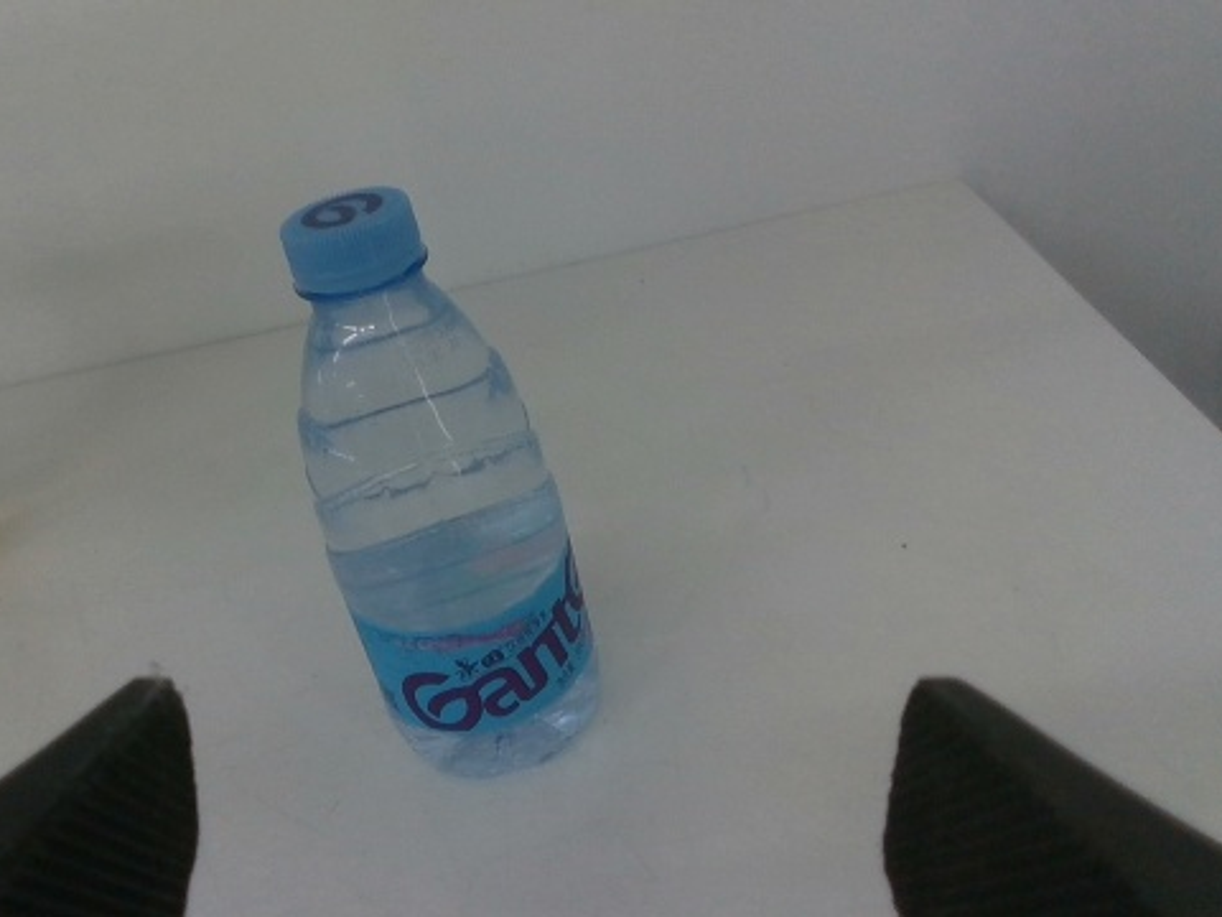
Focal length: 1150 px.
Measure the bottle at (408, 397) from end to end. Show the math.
Physical size ≈ 16.1 cm
Endpoints: (352, 192), (509, 767)
Size in pixels = √((509 − 352)² + (767 − 192)²) = 596 px
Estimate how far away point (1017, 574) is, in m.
0.35
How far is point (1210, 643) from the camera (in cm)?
31.1
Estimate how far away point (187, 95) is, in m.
0.58
